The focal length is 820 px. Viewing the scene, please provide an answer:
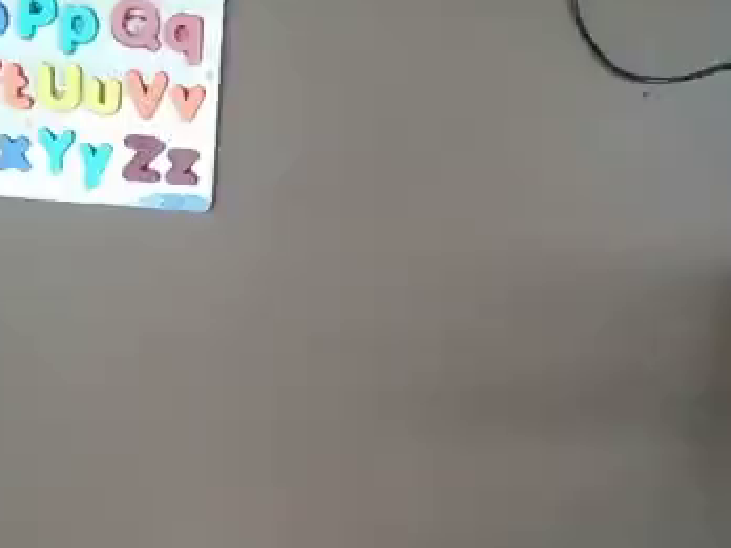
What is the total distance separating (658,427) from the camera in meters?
0.63

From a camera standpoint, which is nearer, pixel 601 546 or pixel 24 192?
pixel 24 192

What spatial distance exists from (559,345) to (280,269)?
0.22 metres

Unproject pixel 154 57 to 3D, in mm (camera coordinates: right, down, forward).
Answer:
(-150, -152, 587)

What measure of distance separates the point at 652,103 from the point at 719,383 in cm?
21.4

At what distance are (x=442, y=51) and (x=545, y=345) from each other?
0.23m

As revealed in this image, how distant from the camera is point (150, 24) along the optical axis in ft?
1.92

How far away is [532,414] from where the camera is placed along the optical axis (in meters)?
0.63

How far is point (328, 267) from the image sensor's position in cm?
61.1

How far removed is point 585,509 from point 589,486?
19 millimetres

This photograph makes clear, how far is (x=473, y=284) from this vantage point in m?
0.62

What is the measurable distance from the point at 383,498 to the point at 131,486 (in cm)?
20.0

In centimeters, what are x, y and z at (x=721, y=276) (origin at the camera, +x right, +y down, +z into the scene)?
(26.1, 0.3, 62.1)

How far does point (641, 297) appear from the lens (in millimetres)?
621

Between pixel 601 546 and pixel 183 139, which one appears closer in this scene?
pixel 183 139

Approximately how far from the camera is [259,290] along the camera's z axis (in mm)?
611

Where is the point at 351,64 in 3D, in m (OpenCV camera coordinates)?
(-0.011, -0.147, 0.597)

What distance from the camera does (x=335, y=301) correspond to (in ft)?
2.01

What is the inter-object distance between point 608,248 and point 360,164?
19.2 centimetres

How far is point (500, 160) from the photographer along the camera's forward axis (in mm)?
607

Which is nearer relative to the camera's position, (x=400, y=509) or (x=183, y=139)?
(x=183, y=139)
